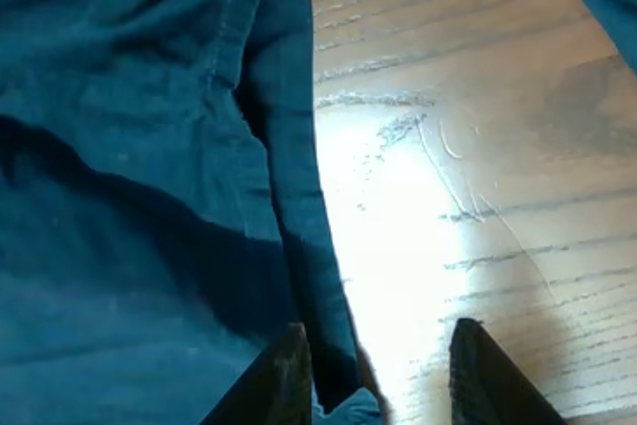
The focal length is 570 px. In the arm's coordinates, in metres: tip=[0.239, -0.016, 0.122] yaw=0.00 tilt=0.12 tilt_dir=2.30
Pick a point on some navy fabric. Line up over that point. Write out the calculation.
Navy fabric: pixel (76, 233)
Going straight down, the gripper lands at: (406, 132)
Error right in the image ≈ -0.141 m
Error up in the image ≈ -0.048 m
Image right, in the arm's axes = (cos(yaw), sin(yaw)) = (cos(0.00), sin(0.00)) = (1.000, 0.000)
Image up, in the arm's axes = (-sin(yaw), cos(yaw)) = (0.000, 1.000)
Move = error right × image right + error up × image up = -0.141 × (1.000, 0.000) + (-0.048) × (0.000, 1.000) = (-0.141, -0.048) m
Target = tip + move = (0.239, -0.016) + (-0.141, -0.048) = (0.098, -0.064) m
Distance to move = √((-0.141)² + (-0.048)²) = 0.149 m
Lined up before moving (within 0.02 m)? 0.149 ≥ 0.02, so no
